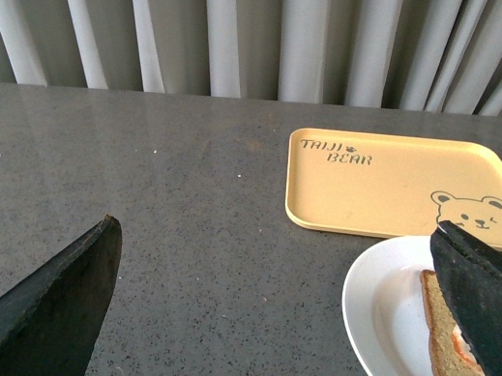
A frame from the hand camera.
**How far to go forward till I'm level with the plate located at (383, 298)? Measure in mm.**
160

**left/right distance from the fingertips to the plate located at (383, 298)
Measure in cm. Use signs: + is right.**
12.5

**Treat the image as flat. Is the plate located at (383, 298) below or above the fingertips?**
below

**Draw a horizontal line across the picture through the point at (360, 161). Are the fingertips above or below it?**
below

